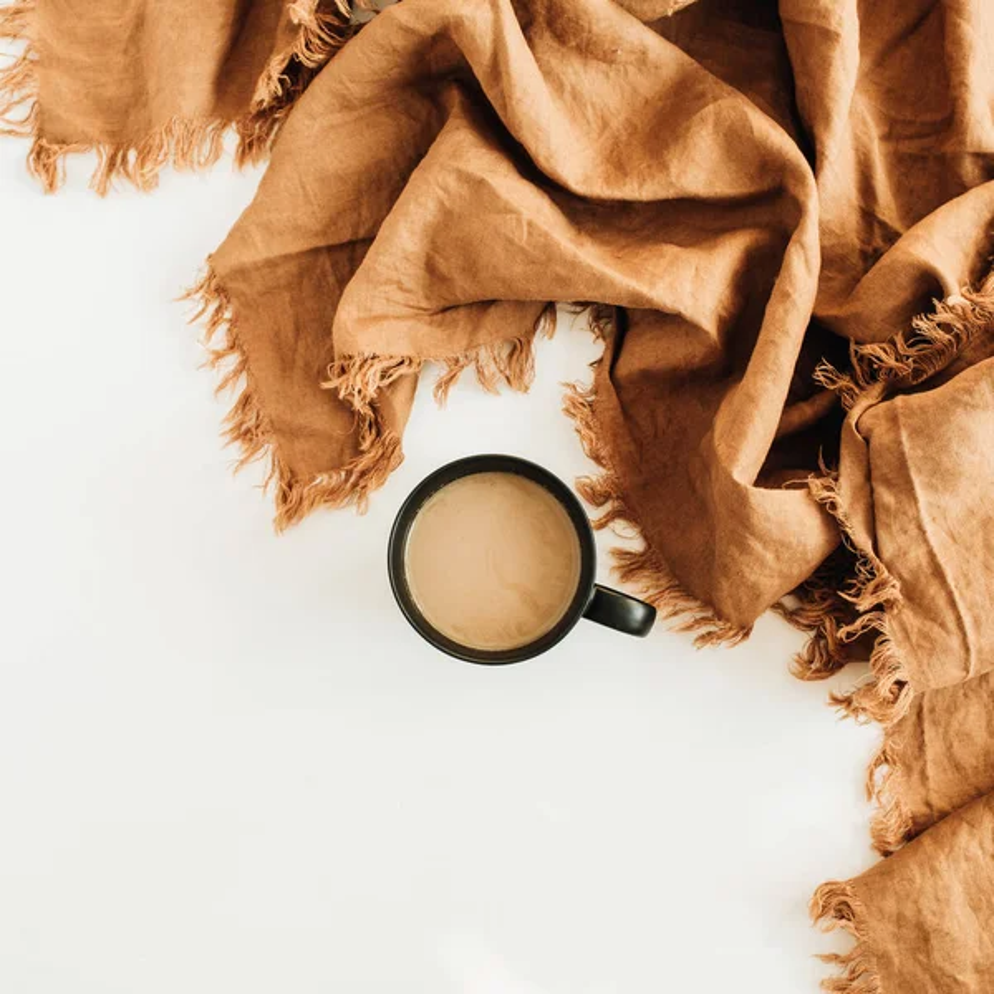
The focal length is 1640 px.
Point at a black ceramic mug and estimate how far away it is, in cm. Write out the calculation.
Position in the image: (580, 602)
Edge pixels: (398, 512), (650, 628)
Span in pixels = sqrt((650 - 398)^2 + (628 - 512)^2) = 277 px
True span ≈ 11.9 cm
Distance = focal length * true span / span in pixels = 1640 * 11.9 / 277 = 70.5 cm
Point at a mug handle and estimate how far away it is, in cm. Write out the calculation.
Position in the image: (620, 612)
Edge pixels: (590, 600), (653, 623)
Span in pixels = sqrt((653 - 590)^2 + (623 - 600)^2) = 67 px
True span ≈ 2.8 cm
Distance = focal length * true span / span in pixels = 1640 * 2.8 / 67 = 68.5 cm
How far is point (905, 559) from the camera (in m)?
0.719
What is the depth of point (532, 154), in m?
0.738
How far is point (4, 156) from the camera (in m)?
0.794
